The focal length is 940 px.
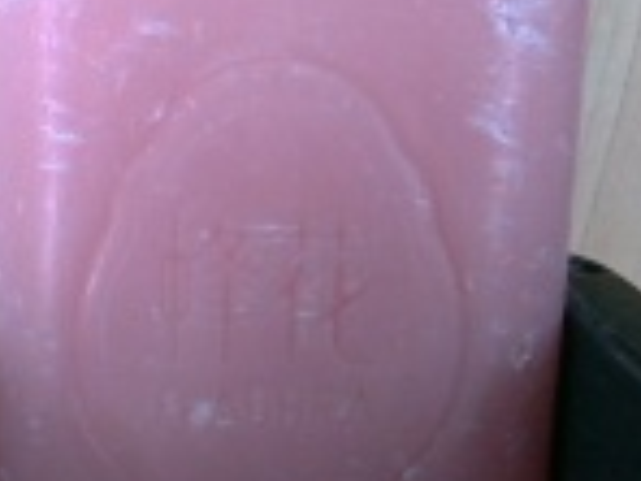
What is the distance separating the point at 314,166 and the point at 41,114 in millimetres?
20

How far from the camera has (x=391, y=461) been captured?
2.89 inches

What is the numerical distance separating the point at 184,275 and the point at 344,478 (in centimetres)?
2.0

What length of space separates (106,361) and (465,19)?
36 millimetres

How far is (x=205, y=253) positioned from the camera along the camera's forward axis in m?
0.068

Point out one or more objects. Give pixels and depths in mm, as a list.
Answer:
- pink rectangular soap bar [275,275]: 69 mm

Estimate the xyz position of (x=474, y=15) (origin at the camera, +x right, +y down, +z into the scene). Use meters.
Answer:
(0.010, -0.016, 0.071)

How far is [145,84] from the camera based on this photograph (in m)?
0.067

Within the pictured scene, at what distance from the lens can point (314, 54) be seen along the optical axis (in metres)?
0.068

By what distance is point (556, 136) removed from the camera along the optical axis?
0.075 m

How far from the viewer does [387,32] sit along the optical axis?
2.74 inches

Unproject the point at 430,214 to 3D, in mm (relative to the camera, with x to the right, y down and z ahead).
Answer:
(8, -2, 72)

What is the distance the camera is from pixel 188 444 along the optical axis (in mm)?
70

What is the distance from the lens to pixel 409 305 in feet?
0.236

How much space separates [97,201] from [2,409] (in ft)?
0.060
